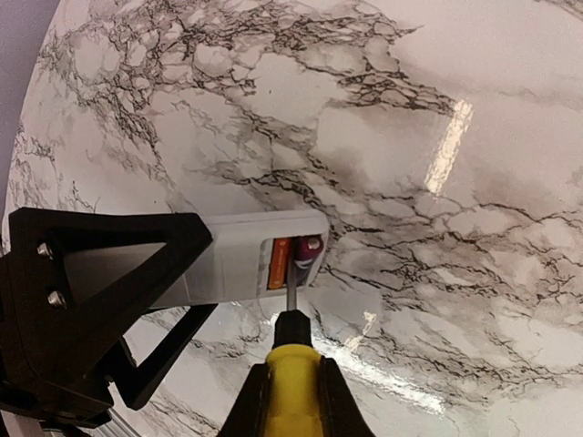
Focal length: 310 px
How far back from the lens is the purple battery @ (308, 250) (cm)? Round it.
Its depth is about 14 centimeters.
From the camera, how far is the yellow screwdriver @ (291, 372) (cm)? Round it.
The depth is 8 centimeters.
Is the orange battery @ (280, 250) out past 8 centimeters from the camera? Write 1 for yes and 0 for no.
1
